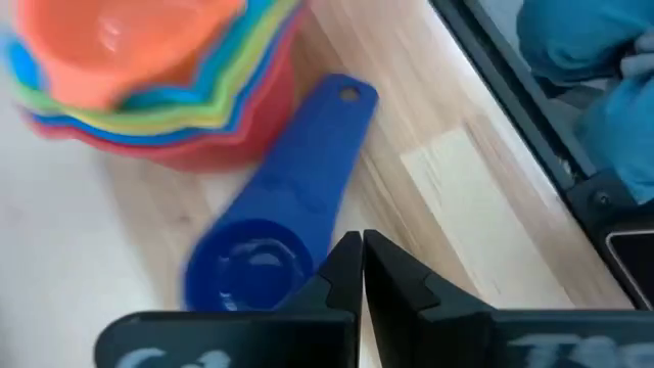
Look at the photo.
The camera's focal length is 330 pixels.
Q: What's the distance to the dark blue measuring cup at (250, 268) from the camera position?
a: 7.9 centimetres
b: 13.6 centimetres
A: b
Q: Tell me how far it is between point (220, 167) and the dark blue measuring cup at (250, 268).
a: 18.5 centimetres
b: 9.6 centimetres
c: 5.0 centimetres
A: c
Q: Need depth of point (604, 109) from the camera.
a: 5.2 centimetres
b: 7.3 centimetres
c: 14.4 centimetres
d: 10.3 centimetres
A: c
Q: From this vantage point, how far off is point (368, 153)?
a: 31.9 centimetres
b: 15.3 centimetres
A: b
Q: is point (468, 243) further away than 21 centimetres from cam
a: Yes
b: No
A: b
